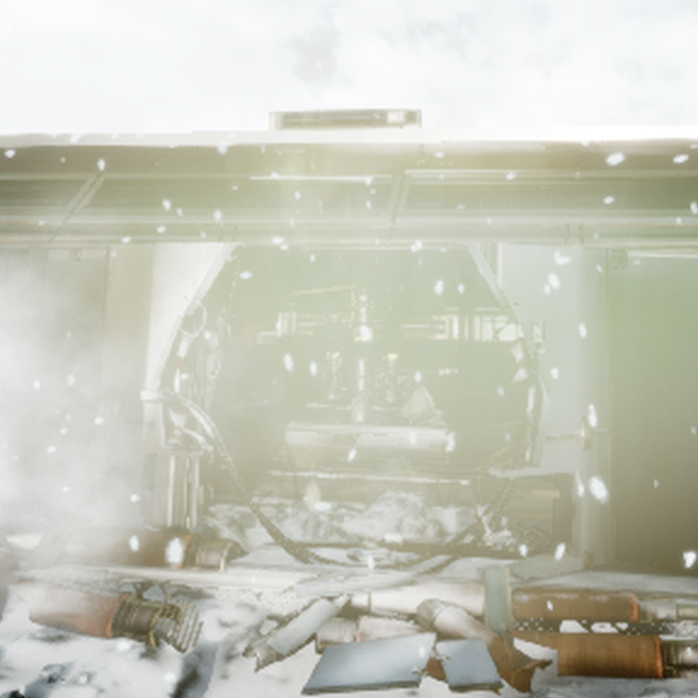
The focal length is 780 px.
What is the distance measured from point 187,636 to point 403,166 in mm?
5633

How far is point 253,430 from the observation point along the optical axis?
47.6ft

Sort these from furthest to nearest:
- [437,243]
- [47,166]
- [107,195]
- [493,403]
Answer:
[493,403] > [107,195] > [47,166] > [437,243]

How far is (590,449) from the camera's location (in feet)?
22.5

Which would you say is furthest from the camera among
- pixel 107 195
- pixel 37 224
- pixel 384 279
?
pixel 384 279

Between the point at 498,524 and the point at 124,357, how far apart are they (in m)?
3.93

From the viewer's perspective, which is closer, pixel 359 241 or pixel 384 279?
pixel 359 241

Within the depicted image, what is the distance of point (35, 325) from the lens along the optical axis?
27.3ft

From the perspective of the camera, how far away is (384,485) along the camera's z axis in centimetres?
1178

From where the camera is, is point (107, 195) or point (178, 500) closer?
point (178, 500)

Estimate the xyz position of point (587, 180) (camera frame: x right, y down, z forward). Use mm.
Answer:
(2747, -1942, 8492)

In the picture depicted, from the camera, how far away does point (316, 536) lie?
7.74 metres

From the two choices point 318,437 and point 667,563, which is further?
point 318,437

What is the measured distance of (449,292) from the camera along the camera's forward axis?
610 inches

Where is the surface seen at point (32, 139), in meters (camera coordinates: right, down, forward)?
(-4.64, -3.16, 11.48)

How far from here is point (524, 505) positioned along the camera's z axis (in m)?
10.7

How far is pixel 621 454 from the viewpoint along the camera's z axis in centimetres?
705

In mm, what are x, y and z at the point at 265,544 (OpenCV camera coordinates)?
(-717, 1668, 7678)

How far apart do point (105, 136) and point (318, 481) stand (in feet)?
19.4

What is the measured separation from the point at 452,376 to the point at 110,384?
8955 mm

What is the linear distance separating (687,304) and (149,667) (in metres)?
5.08

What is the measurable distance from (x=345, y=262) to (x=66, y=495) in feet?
25.1

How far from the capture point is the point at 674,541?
700 centimetres
